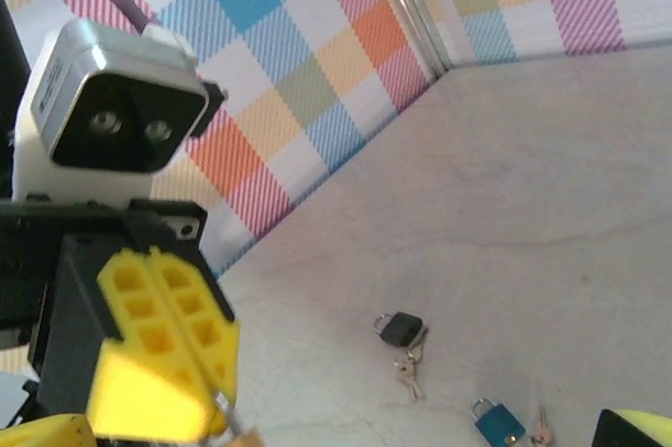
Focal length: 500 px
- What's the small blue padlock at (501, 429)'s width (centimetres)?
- 2.5 cm
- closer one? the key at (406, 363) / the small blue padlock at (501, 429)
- the small blue padlock
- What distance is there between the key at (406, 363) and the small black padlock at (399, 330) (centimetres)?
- 3.3 cm
